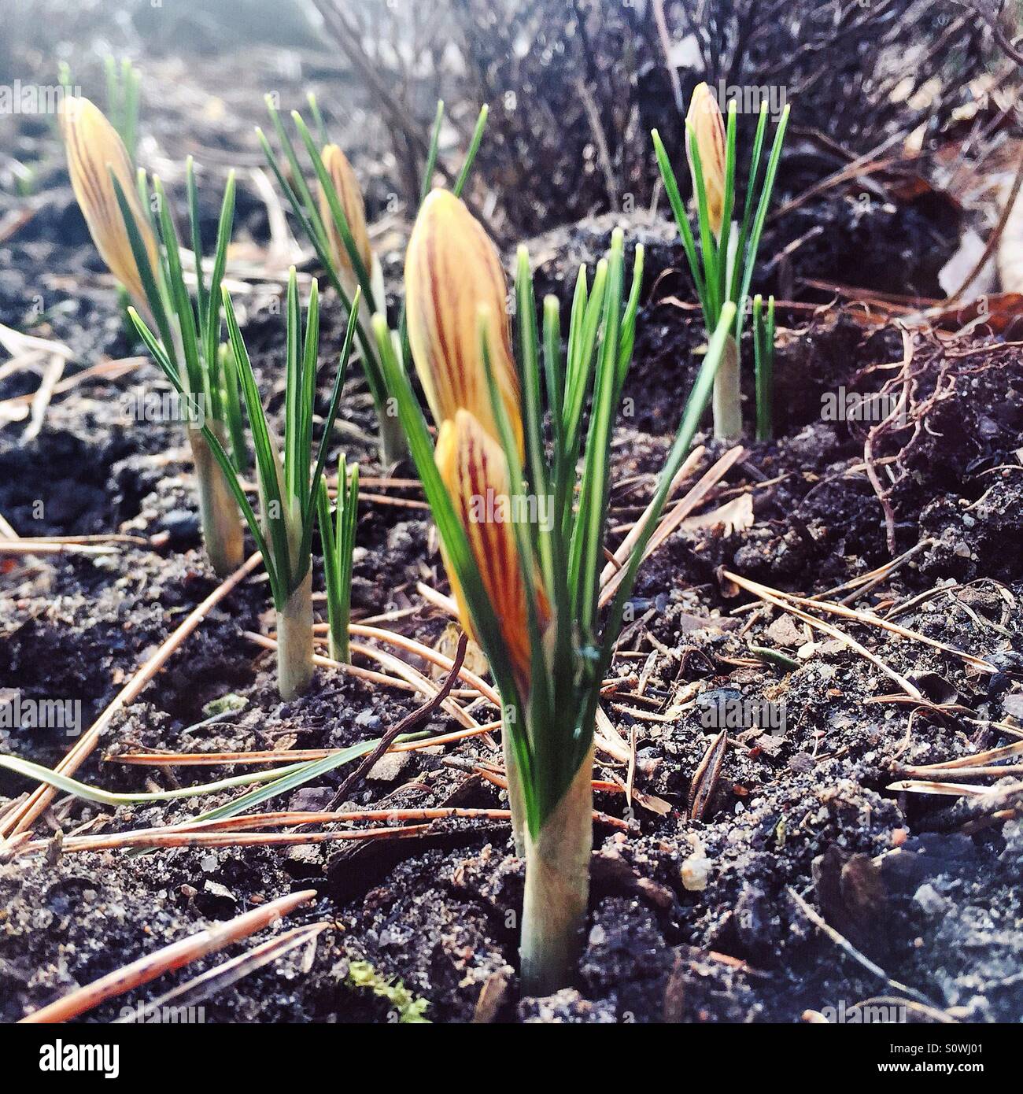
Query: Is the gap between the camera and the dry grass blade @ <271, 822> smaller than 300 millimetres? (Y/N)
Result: Y
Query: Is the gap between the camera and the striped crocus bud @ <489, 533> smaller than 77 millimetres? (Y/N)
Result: N
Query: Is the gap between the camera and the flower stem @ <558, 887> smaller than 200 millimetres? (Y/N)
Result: Y
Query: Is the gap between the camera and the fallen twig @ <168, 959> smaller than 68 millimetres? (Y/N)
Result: N
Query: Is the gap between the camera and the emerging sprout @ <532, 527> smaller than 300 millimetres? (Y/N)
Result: Y
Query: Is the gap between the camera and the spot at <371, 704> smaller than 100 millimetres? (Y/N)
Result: N
